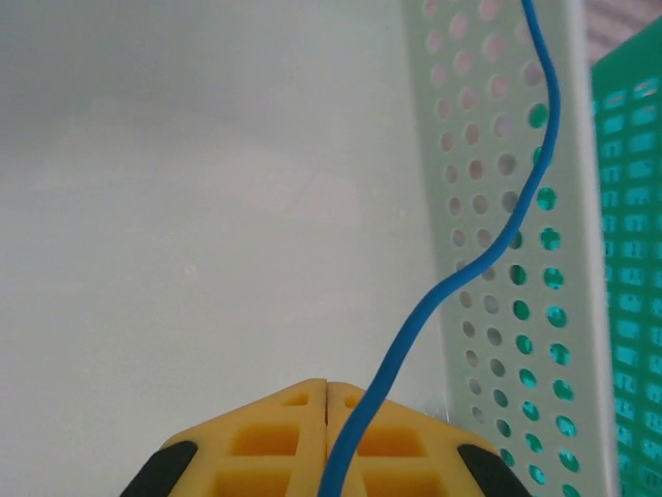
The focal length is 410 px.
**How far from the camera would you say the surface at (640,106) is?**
approximately 0.159 m

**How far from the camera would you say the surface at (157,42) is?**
approximately 0.154 m

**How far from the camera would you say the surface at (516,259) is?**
approximately 0.163 m

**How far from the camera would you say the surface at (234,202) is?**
approximately 0.169 m

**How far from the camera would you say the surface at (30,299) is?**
approximately 0.143 m

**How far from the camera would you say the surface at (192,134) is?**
approximately 0.161 m

